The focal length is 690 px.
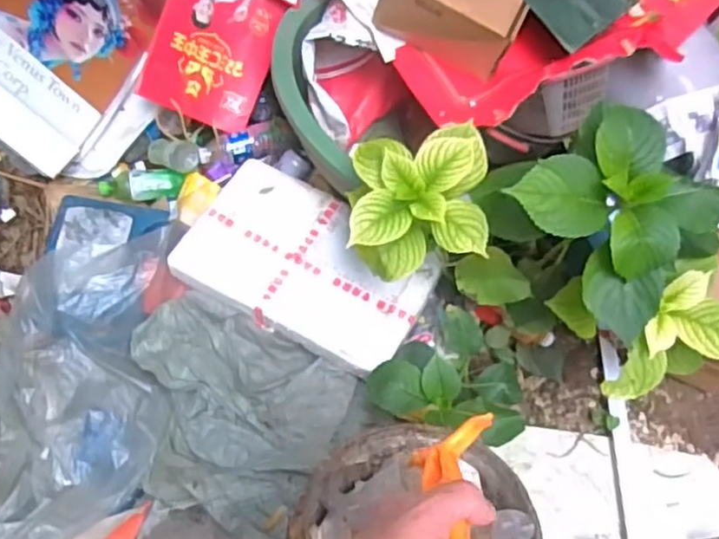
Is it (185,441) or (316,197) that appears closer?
(185,441)

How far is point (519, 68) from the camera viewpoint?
1.206 meters

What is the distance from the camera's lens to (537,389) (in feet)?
4.078

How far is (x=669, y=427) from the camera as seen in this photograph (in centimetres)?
123.7

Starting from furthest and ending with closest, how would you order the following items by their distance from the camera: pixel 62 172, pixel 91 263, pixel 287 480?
1. pixel 62 172
2. pixel 91 263
3. pixel 287 480

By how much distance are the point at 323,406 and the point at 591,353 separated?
0.502m

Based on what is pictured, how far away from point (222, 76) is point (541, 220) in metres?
0.764

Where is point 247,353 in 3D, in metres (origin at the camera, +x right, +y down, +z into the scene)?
(-0.203, 0.151, 1.226)

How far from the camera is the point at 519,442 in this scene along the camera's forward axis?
1195 millimetres

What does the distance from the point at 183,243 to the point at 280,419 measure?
1.197 ft

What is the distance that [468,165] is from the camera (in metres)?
0.981

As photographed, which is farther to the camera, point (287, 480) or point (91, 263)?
point (91, 263)

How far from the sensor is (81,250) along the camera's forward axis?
3.974ft

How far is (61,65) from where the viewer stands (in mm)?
1312

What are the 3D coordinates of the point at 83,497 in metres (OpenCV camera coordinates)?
(-0.447, 0.369, 1.085)

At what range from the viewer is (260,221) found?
1265 mm

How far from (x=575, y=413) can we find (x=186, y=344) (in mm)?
694

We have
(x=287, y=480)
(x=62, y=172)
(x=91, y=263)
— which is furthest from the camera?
(x=62, y=172)

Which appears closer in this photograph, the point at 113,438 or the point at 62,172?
the point at 113,438

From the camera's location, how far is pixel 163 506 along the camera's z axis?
3.640 feet

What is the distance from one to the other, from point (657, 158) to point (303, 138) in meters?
0.571

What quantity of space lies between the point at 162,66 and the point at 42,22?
0.872ft

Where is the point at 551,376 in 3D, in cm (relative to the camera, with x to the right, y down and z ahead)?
(34.0, 19.2, 125.7)
